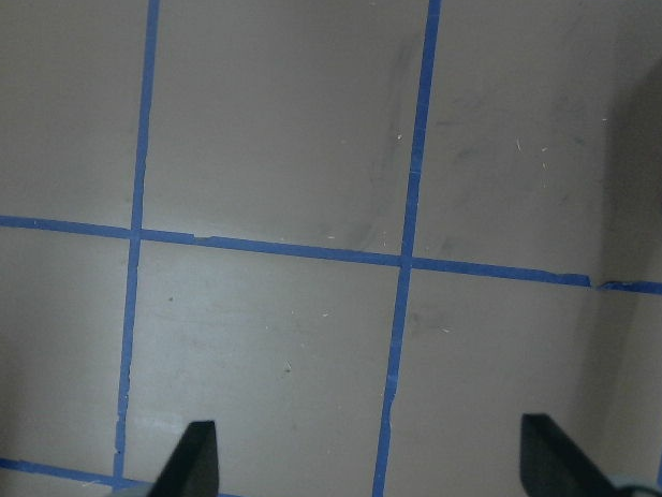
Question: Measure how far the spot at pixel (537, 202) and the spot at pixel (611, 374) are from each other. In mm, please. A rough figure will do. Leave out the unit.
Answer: 159

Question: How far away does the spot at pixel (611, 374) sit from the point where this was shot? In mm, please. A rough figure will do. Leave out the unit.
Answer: 421

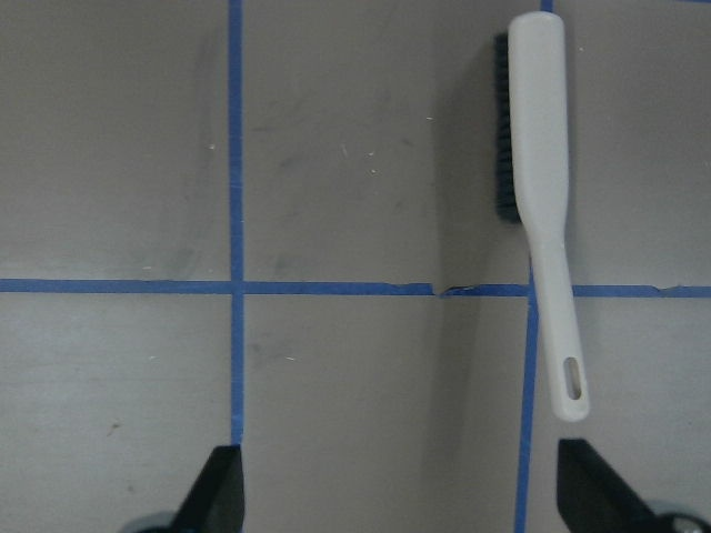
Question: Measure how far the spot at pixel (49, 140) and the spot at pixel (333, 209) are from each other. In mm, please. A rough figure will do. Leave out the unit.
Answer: 212

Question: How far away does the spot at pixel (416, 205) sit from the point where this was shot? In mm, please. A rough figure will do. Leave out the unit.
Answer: 404

